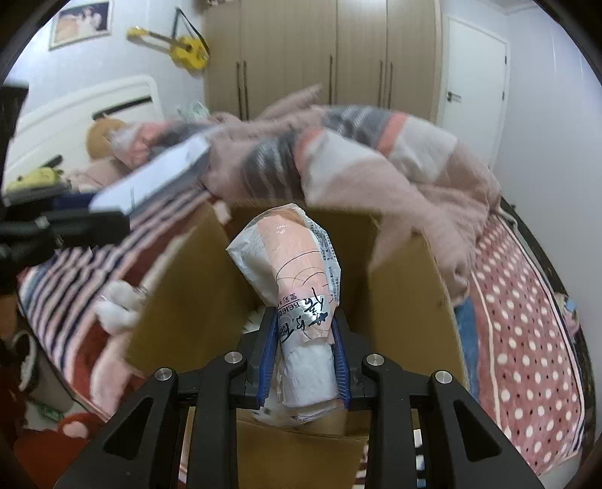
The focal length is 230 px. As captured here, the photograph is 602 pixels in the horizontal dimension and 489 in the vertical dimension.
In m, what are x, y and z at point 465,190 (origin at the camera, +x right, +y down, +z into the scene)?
(0.432, -0.173, 0.474)

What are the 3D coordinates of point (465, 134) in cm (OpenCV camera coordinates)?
(186.3, -137.1, 183.8)

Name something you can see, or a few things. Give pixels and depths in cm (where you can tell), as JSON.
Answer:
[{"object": "white plush toy", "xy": [117, 305], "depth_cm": 28.0}, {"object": "open cardboard box", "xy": [410, 301], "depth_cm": 15.3}, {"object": "dotted sheet", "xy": [527, 320]}]

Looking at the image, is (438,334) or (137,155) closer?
(438,334)

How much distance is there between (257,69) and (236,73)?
218 millimetres

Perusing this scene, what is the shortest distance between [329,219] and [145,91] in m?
1.837

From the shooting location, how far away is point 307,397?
0.280 ft

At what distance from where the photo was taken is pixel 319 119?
563mm

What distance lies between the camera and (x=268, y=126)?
0.628m

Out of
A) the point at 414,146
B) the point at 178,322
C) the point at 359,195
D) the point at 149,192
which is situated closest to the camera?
the point at 149,192

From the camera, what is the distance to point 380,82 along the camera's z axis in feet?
4.686

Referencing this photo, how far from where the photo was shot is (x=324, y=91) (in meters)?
1.609

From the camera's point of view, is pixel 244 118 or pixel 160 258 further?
pixel 244 118

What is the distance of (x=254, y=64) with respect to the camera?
1532 mm

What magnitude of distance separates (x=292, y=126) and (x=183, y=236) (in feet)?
1.381

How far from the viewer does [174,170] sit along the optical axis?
100 mm

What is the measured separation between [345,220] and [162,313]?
15.5 cm

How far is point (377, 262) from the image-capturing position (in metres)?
0.212
